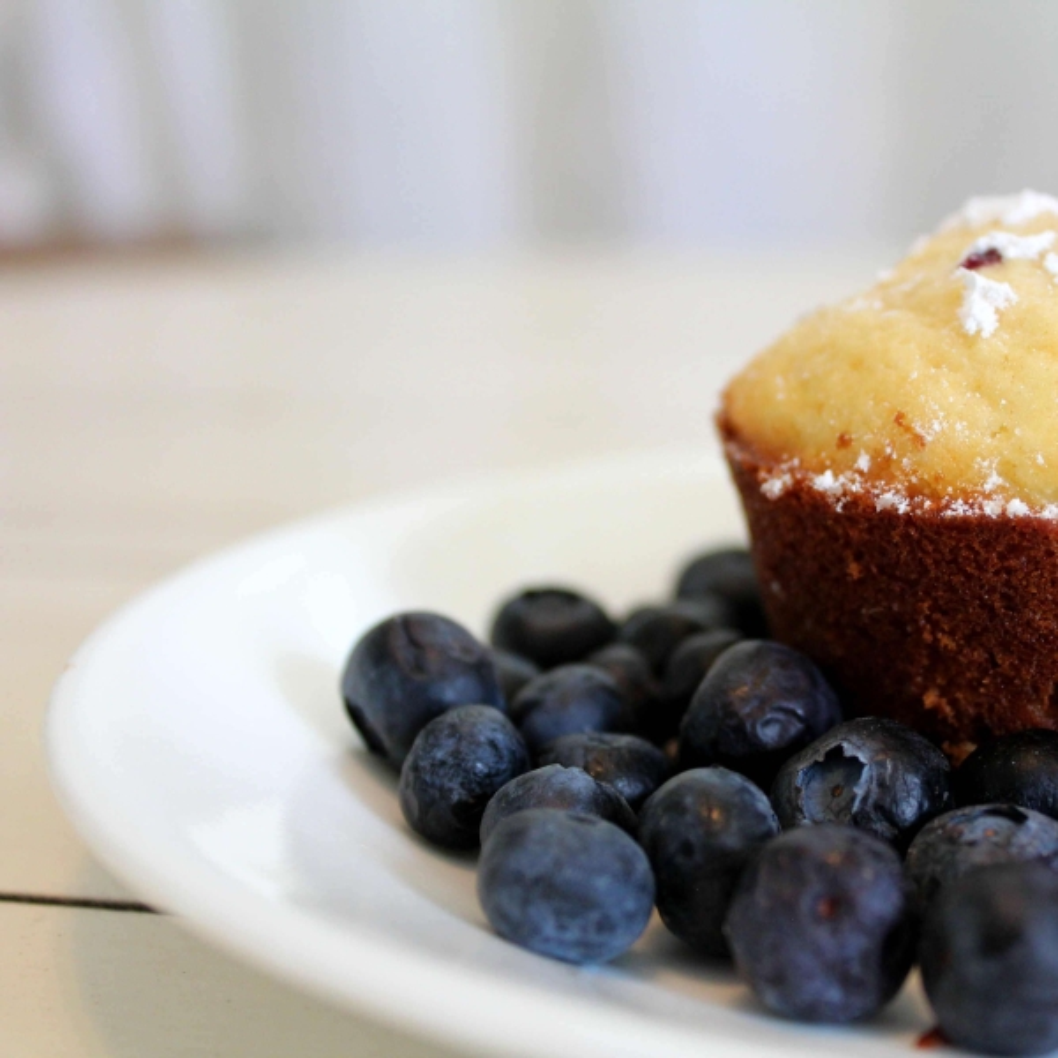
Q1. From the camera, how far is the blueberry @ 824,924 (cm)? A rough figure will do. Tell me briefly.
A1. Estimated at 13 centimeters.

